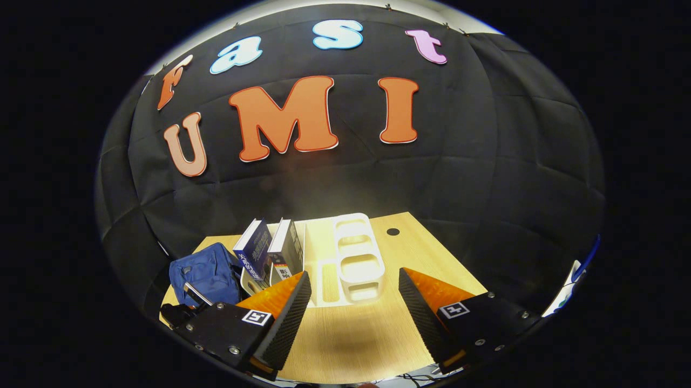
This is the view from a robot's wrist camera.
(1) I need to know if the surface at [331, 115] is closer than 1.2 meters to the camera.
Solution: yes
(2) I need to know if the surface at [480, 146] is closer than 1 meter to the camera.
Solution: yes
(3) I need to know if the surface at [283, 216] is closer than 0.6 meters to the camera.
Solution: no
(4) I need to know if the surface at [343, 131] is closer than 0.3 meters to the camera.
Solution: no
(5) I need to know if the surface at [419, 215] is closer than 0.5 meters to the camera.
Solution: no
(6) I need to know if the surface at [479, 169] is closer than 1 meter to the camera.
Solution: yes
